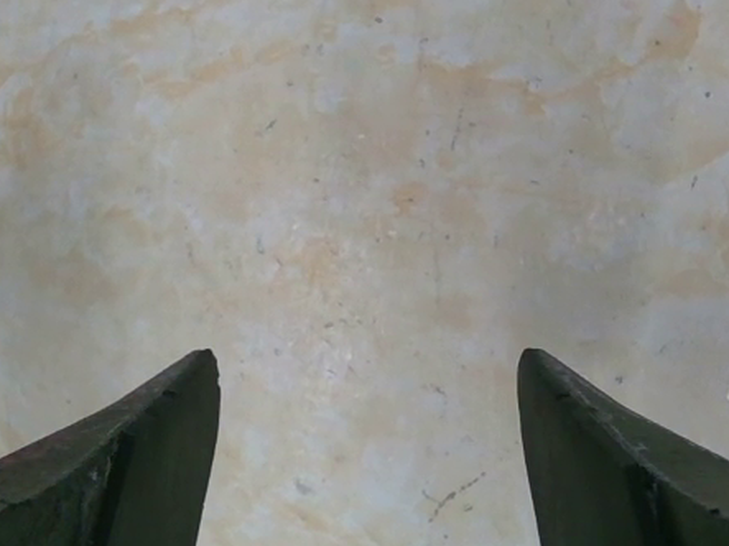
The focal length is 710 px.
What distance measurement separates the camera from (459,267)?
27.4 cm

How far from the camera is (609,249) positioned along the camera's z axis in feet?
0.81

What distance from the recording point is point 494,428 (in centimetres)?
27.1

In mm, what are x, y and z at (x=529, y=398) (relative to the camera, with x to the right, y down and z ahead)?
(32, 24, 137)

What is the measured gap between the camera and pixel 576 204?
0.25 meters

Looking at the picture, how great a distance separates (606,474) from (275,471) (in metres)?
0.24

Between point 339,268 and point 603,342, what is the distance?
4.30 inches

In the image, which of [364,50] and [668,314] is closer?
[668,314]

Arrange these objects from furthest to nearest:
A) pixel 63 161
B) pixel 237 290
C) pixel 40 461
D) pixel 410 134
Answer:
pixel 63 161 → pixel 237 290 → pixel 410 134 → pixel 40 461

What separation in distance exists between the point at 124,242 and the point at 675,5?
0.862 ft

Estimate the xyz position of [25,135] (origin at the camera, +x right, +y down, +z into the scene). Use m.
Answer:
(-0.180, -0.073, 0.381)

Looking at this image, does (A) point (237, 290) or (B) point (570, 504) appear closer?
(B) point (570, 504)

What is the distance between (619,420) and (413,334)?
0.18 meters

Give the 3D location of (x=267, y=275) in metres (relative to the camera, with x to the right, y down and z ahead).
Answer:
(-0.042, 0.001, 0.315)

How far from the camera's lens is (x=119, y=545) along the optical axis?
92 millimetres

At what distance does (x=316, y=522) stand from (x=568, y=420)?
8.82 inches

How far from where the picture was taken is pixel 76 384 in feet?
1.22

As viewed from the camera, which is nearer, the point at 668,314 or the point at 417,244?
the point at 668,314

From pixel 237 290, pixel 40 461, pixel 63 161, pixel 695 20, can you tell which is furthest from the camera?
pixel 63 161

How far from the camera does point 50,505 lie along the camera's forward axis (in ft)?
0.24

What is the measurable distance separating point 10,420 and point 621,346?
327 mm

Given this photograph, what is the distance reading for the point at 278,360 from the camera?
31.4 cm

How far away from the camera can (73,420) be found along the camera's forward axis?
1.231 feet
